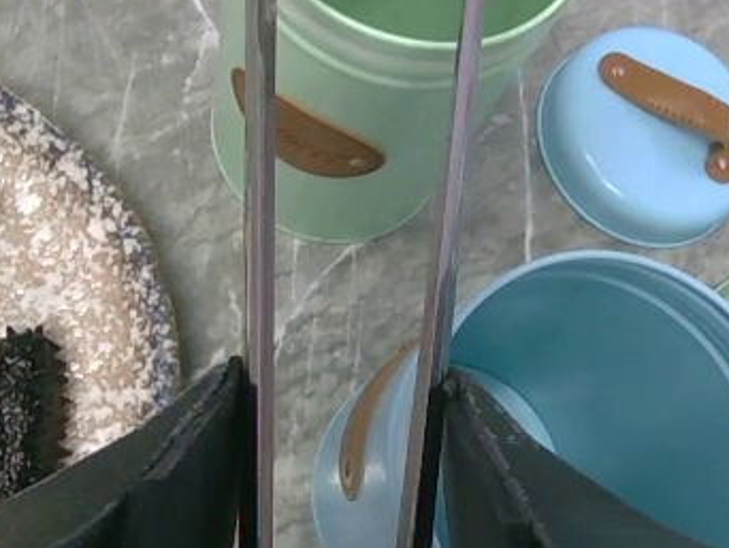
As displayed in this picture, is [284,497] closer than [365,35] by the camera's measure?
No

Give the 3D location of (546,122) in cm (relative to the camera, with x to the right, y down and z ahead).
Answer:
(8.6, -7.1, 39.2)

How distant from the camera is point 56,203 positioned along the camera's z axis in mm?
330

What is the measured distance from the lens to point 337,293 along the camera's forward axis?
14.01 inches

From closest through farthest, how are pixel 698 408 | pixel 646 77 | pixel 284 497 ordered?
pixel 698 408
pixel 284 497
pixel 646 77

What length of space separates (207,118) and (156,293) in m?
0.091

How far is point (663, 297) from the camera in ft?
0.742

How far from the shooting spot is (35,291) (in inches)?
12.66

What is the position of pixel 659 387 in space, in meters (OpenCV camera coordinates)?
(0.090, 0.034, 0.252)

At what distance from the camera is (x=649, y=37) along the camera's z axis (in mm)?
399

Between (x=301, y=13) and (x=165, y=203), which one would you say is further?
(x=165, y=203)

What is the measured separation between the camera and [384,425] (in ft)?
0.746

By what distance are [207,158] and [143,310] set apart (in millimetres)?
79

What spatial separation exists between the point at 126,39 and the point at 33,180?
0.081m

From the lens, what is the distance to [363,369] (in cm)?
34.9

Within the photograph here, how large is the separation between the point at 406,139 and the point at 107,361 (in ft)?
0.468

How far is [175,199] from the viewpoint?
0.353 metres

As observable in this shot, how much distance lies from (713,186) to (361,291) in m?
0.171

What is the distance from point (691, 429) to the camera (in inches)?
9.66

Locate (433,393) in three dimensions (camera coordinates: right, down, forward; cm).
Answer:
(1.1, 2.0, 13.6)

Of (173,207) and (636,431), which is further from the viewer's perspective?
(173,207)

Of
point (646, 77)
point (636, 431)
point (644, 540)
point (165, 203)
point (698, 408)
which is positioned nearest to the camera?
point (644, 540)

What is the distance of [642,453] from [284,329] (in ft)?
0.495
